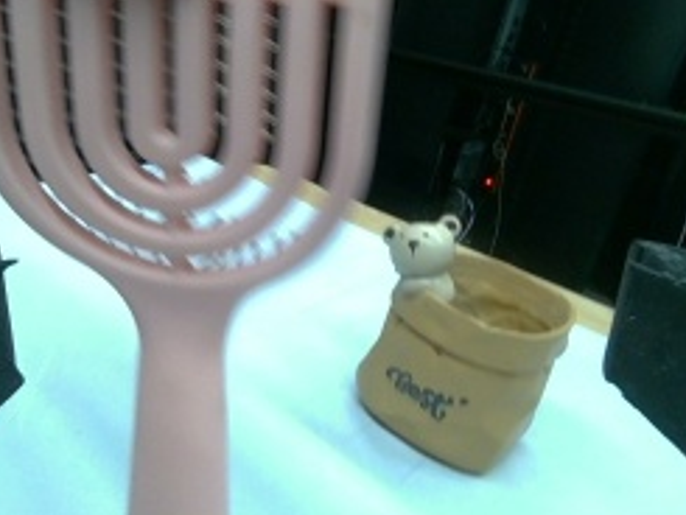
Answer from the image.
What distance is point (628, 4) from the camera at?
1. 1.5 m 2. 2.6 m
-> 1
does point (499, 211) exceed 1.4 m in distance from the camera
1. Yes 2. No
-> 1
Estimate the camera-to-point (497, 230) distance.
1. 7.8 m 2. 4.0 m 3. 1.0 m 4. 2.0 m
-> 4
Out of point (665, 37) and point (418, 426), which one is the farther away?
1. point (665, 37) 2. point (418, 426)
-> 1
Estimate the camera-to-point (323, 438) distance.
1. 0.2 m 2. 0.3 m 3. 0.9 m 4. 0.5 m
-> 2
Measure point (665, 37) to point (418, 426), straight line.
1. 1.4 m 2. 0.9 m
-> 1
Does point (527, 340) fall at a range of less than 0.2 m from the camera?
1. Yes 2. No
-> 2
